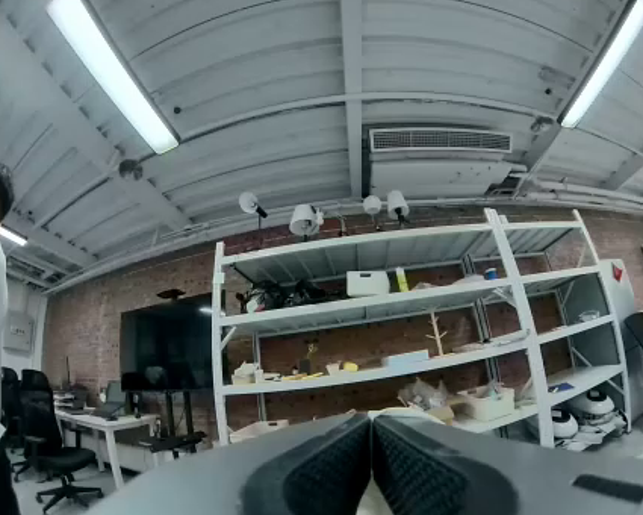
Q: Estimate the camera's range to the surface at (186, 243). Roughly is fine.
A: 239 cm
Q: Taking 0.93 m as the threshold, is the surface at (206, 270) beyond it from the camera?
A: Yep
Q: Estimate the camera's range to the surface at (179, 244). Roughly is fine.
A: 240 cm
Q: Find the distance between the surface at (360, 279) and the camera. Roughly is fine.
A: 134 cm
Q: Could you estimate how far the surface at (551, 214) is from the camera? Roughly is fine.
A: 193 cm
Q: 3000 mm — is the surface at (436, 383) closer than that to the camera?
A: Yep
